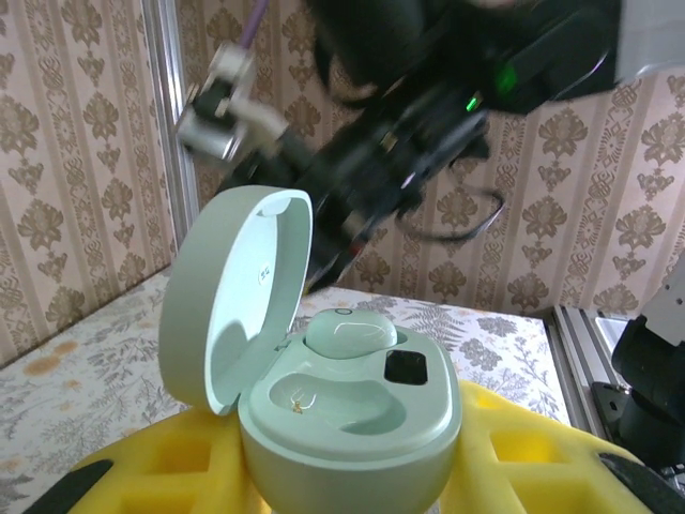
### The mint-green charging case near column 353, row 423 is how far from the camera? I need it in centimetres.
6.9 centimetres.

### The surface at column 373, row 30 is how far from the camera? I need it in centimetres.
20.4 centimetres.

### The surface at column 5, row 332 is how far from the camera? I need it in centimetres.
55.6 centimetres.

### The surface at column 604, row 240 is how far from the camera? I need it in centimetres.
66.7 centimetres.

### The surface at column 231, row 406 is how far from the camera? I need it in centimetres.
7.2 centimetres.

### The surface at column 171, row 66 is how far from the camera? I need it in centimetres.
75.3 centimetres.

